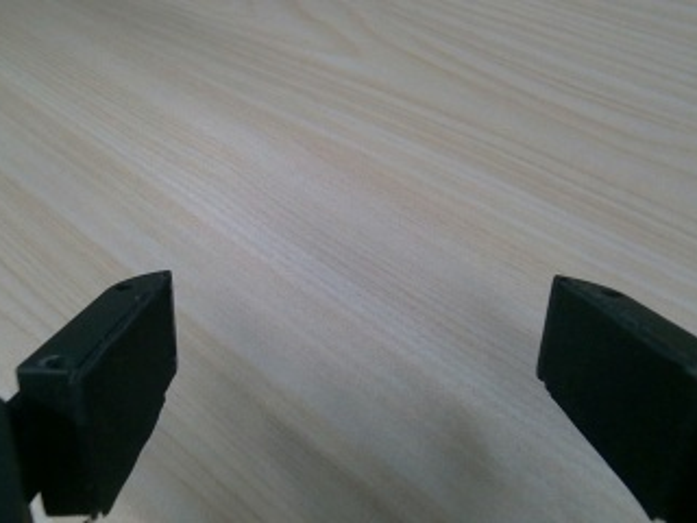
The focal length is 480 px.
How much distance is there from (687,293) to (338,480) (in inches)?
4.57

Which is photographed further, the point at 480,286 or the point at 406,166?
the point at 406,166

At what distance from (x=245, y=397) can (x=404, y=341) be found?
0.047m

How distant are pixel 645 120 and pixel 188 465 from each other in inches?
7.73

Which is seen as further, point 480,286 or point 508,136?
point 508,136

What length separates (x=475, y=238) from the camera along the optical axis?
0.511 feet

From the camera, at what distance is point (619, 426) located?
7.6 centimetres

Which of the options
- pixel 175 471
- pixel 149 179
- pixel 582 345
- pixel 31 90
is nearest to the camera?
pixel 582 345

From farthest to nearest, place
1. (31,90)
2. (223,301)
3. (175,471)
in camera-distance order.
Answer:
(31,90) > (223,301) > (175,471)

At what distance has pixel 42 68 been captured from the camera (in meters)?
0.192

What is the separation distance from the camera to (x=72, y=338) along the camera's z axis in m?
0.066

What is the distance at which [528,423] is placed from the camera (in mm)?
127

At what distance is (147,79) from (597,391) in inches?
7.58

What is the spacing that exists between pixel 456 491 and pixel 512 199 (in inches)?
3.73

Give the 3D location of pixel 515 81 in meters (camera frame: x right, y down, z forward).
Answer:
(0.066, -0.072, 0.195)

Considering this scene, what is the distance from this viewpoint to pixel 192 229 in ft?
0.503

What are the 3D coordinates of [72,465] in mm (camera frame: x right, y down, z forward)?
(-38, 28, 62)

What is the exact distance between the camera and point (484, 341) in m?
0.138

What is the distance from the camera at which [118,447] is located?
7.0cm

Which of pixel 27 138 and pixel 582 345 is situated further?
pixel 27 138

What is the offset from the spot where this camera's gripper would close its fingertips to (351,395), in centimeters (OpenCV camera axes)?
(0.1, 3.0, 1.5)

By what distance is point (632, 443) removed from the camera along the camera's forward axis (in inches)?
2.91

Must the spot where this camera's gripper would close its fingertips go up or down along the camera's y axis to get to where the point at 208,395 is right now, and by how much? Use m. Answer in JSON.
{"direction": "down", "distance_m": 0.030}

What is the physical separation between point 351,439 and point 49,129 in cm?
16.1

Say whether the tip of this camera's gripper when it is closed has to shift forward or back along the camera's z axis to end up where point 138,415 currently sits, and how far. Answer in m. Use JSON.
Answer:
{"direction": "back", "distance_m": 0.037}

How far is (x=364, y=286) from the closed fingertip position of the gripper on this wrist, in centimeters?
3.3

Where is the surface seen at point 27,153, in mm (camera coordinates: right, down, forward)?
(-121, -41, 168)
